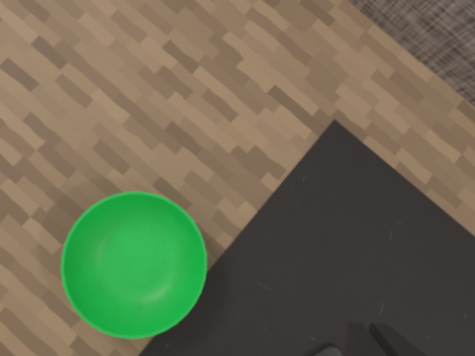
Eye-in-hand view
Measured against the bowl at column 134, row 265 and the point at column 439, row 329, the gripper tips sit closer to the bowl.
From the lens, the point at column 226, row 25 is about 49.3 cm away.
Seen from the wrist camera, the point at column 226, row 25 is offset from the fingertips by 1.8 cm to the left.
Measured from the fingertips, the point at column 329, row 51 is 44.5 cm away.
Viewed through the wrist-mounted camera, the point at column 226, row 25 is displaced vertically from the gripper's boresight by 14.9 cm up.
